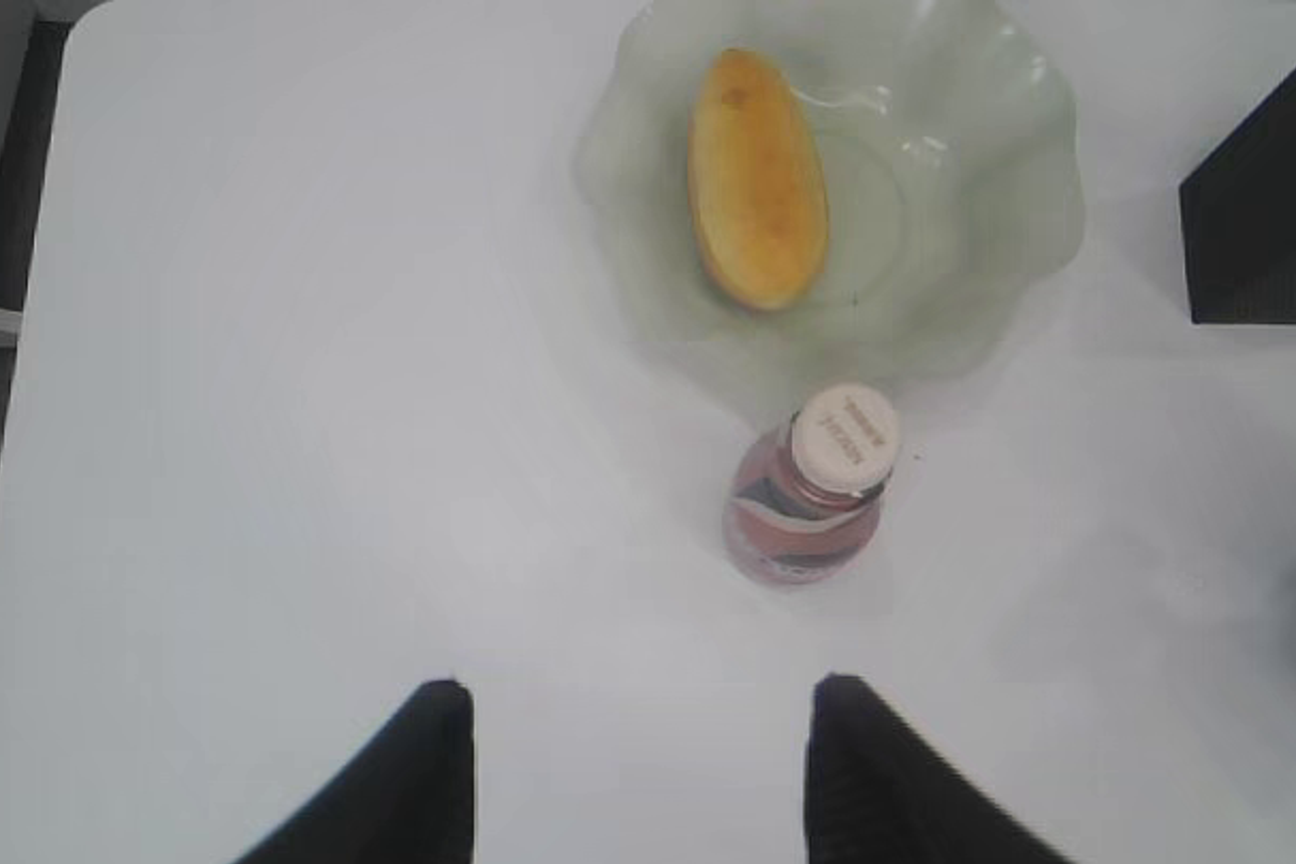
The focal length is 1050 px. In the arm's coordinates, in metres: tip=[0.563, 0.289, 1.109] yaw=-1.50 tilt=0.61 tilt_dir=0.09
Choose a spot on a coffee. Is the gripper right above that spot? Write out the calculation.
Coffee: pixel (812, 487)
Going straight down, the gripper lands at: (637, 736)
Gap right in the image ~ 0.055 m
Gap up in the image ~ 0.077 m
Image right, in the arm's axes = (cos(yaw), sin(yaw)) = (cos(-1.50), sin(-1.50)) = (0.071, -0.997)
Image up, in the arm's axes = (-sin(yaw), cos(yaw)) = (0.997, 0.071)
Move = gap right * image right + gap up * image up = 0.055 * (0.071, -0.997) + 0.077 * (0.997, 0.071) = (0.081, -0.049) m
Goal = tip + move = (0.563, 0.289) + (0.081, -0.049) = (0.644, 0.240) m
Distance to move = sqrt(0.081**2 + (-0.049)**2) = 0.095 m
Lined up (within 0.02 m)? 0.095 >= 0.02, so no
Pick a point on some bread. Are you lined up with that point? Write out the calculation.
Bread: pixel (752, 182)
Going straight down, the gripper lands at: (637, 736)
Gap right in the image ~ 0.046 m
Gap up in the image ~ 0.229 m
Image right, in the arm's axes = (cos(yaw), sin(yaw)) = (cos(-1.50), sin(-1.50)) = (0.071, -0.997)
Image up, in the arm's axes = (-sin(yaw), cos(yaw)) = (0.997, 0.071)
Move = gap right * image right + gap up * image up = 0.046 * (0.071, -0.997) + 0.229 * (0.997, 0.071) = (0.232, -0.030) m
Goal = tip + move = (0.563, 0.289) + (0.232, -0.030) = (0.795, 0.259) m
Distance to move = sqrt(0.232**2 + (-0.030)**2) = 0.234 m
Lined up (within 0.02 m)? 0.234 >= 0.02, so no
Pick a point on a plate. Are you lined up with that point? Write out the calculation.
Plate: pixel (959, 233)
Going straight down, the gripper lands at: (637, 736)
Gap right in the image ~ 0.149 m
Gap up in the image ~ 0.232 m
Image right, in the arm's axes = (cos(yaw), sin(yaw)) = (cos(-1.50), sin(-1.50)) = (0.071, -0.997)
Image up, in the arm's axes = (-sin(yaw), cos(yaw)) = (0.997, 0.071)
Move = gap right * image right + gap up * image up = 0.149 * (0.071, -0.997) + 0.232 * (0.997, 0.071) = (0.242, -0.132) m
Goal = tip + move = (0.563, 0.289) + (0.242, -0.132) = (0.805, 0.157) m
Distance to move = sqrt(0.242**2 + (-0.132)**2) = 0.276 m
Lined up (within 0.02 m)? 0.276 >= 0.02, so no
